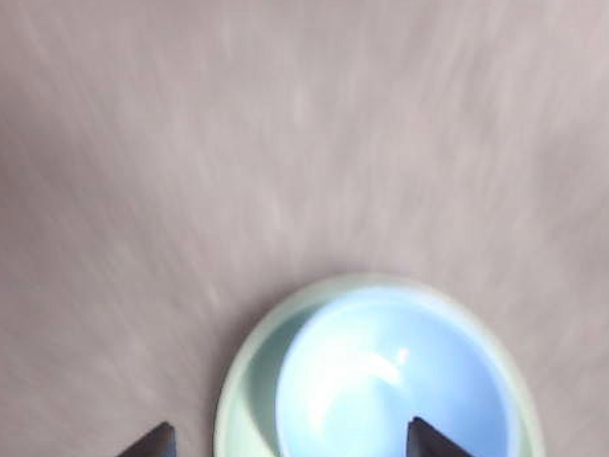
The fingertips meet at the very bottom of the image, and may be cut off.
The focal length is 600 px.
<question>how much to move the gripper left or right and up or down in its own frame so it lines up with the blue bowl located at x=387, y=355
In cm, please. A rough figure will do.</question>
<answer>Right by 6cm and down by 10cm.</answer>
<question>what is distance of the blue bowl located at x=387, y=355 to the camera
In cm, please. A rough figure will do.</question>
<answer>38cm.</answer>
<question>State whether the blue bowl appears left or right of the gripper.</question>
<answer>Right.</answer>
